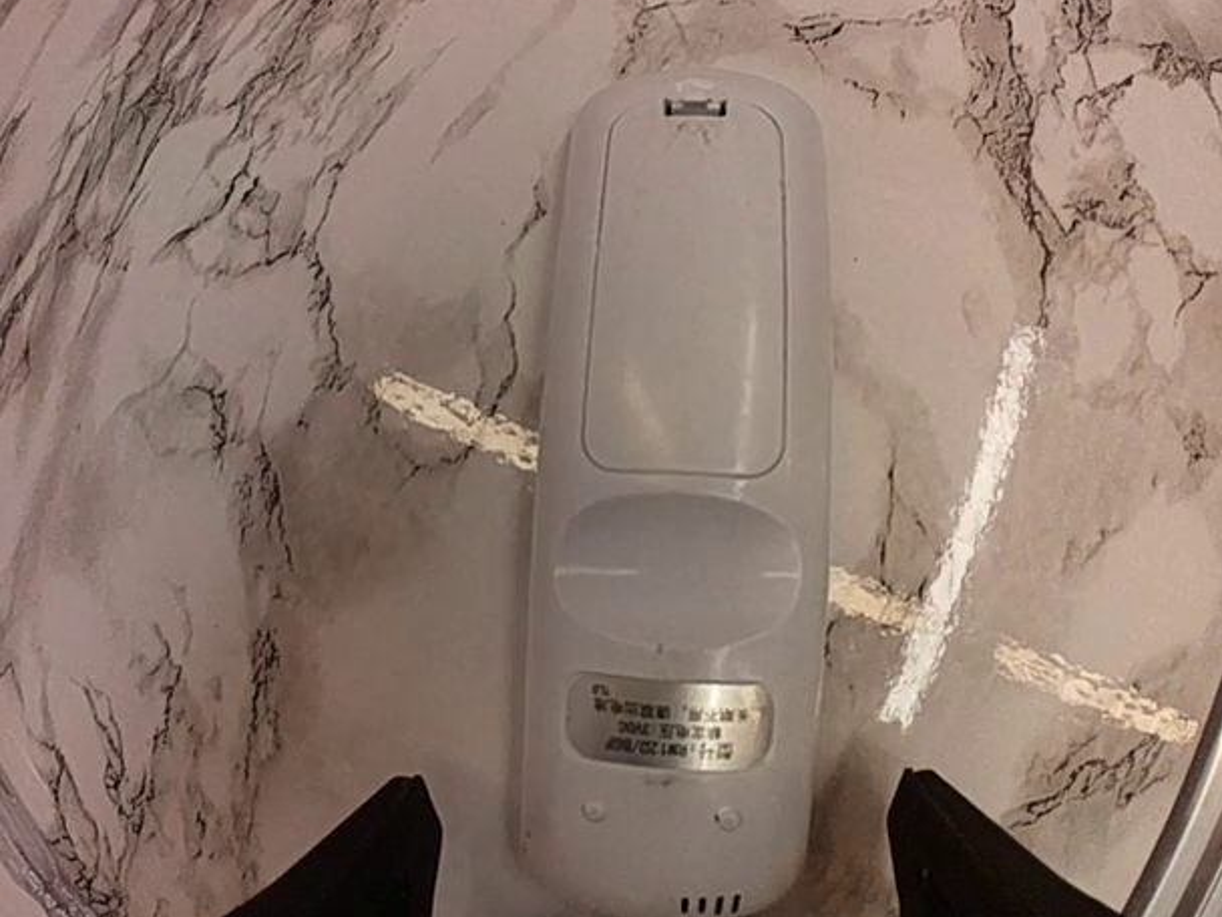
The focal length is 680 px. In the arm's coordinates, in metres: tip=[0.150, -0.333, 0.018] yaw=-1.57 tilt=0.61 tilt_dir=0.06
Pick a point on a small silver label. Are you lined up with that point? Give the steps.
Small silver label: pixel (666, 726)
Spot straight below the gripper: (662, 817)
Error right in the image ≈ 0.002 m
Error up in the image ≈ 0.016 m
Image right, in the arm's axes = (cos(yaw), sin(yaw)) = (cos(-1.57), sin(-1.57)) = (0.001, -1.000)
Image up, in the arm's axes = (-sin(yaw), cos(yaw)) = (1.000, 0.001)
Move = error right × image right + error up × image up = 0.002 × (0.001, -1.000) + 0.016 × (1.000, 0.001) = (0.016, -0.002) m
Target = tip + move = (0.150, -0.333) + (0.016, -0.002) = (0.166, -0.335) m
Distance to move = √(0.016² + (-0.002)²) = 0.016 m
Lined up (within 0.02 m)? 0.016 < 0.02, so yes
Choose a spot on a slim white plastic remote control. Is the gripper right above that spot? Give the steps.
Slim white plastic remote control: pixel (672, 471)
Spot straight below the gripper: (662, 817)
Error right in the image ≈ 0.003 m
Error up in the image ≈ 0.050 m
Image right, in the arm's axes = (cos(yaw), sin(yaw)) = (cos(-1.57), sin(-1.57)) = (0.001, -1.000)
Image up, in the arm's axes = (-sin(yaw), cos(yaw)) = (1.000, 0.001)
Move = error right × image right + error up × image up = 0.003 × (0.001, -1.000) + 0.050 × (1.000, 0.001) = (0.050, -0.003) m
Target = tip + move = (0.150, -0.333) + (0.050, -0.003) = (0.200, -0.336) m
Distance to move = √(0.050² + (-0.003)²) = 0.050 m
Lined up (within 0.02 m)? 0.050 ≥ 0.02, so no
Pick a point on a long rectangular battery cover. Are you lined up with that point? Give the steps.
Long rectangular battery cover: pixel (684, 290)
Spot straight below the gripper: (662, 817)
Error right in the image ≈ 0.006 m
Error up in the image ≈ 0.076 m
Image right, in the arm's axes = (cos(yaw), sin(yaw)) = (cos(-1.57), sin(-1.57)) = (0.001, -1.000)
Image up, in the arm's axes = (-sin(yaw), cos(yaw)) = (1.000, 0.001)
Move = error right × image right + error up × image up = 0.006 × (0.001, -1.000) + 0.076 × (1.000, 0.001) = (0.076, -0.006) m
Target = tip + move = (0.150, -0.333) + (0.076, -0.006) = (0.226, -0.339) m
Distance to move = √(0.076² + (-0.006)²) = 0.076 m
Lined up (within 0.02 m)? 0.076 ≥ 0.02, so no
